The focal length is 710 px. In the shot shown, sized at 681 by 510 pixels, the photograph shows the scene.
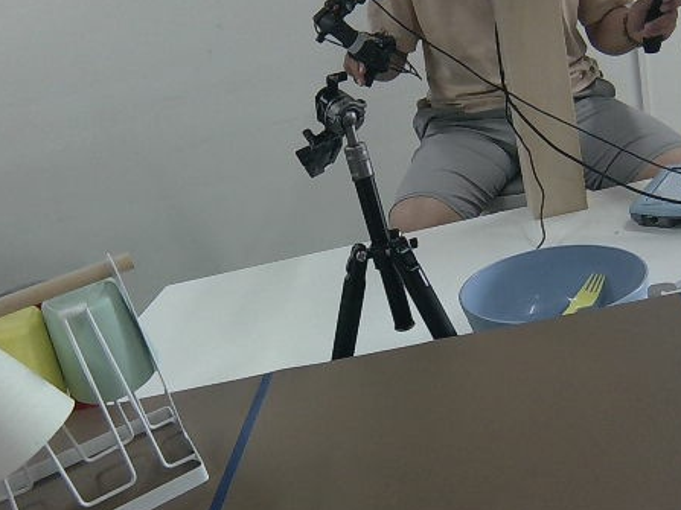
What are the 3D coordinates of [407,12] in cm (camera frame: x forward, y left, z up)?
(160.9, -15.0, 53.7)

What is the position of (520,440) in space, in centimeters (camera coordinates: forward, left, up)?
(48.6, -12.7, -13.1)

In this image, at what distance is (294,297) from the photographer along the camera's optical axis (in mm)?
1164

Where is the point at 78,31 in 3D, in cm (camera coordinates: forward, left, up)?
(242.9, 85.5, 73.0)

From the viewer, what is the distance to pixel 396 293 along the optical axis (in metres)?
0.73

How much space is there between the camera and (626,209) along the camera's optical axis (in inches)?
44.74

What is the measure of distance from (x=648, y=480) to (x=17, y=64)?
2.53m

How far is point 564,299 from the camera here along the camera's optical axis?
795 mm

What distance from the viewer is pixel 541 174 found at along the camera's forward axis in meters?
1.18

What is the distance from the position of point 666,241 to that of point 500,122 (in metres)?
0.65

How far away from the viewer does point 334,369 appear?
26.12 inches

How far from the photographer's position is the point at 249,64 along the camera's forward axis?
7.988 feet

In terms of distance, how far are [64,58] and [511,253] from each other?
6.287 ft

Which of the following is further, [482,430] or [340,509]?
[482,430]

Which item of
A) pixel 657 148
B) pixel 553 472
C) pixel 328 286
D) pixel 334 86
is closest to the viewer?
pixel 553 472

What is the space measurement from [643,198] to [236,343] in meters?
0.66

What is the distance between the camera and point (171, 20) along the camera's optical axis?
240.2 centimetres

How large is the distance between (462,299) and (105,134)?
2.07m

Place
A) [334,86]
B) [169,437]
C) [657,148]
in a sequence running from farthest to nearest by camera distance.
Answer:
[657,148], [334,86], [169,437]

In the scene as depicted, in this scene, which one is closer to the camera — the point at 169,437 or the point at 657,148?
the point at 169,437

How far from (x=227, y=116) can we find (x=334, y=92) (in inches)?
74.00

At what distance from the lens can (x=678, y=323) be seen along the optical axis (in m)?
0.57

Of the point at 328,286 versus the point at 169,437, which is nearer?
the point at 169,437
